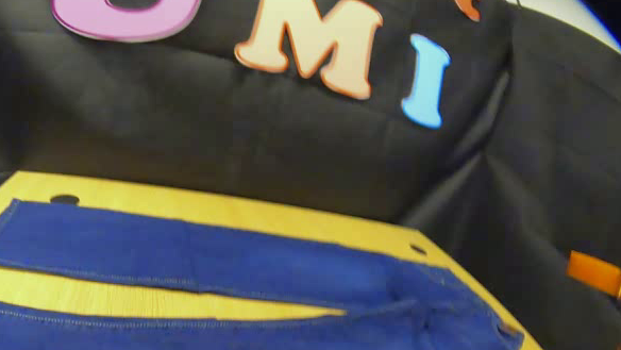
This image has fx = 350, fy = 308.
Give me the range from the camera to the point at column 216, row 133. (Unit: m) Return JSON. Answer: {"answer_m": 0.663}
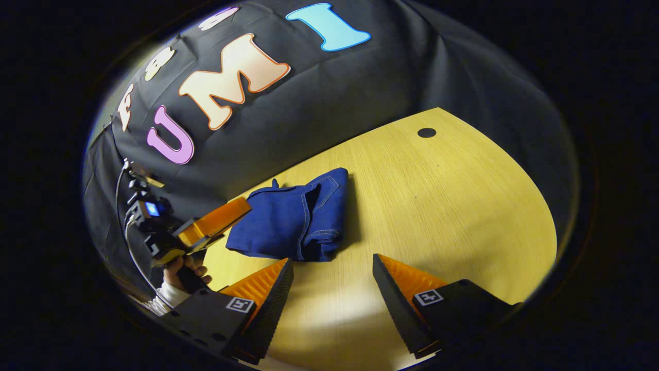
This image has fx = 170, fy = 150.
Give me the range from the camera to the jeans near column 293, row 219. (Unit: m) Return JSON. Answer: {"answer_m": 0.365}
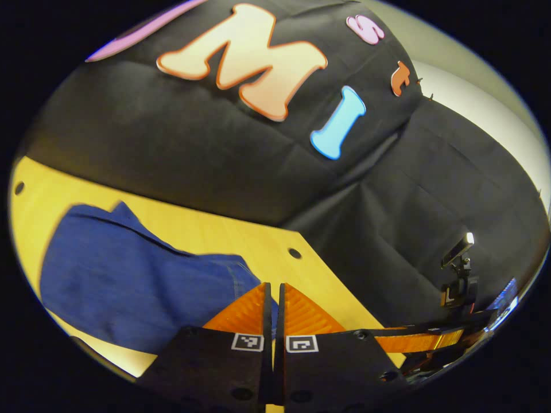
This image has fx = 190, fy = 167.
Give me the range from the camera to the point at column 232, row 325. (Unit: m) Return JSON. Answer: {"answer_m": 0.074}
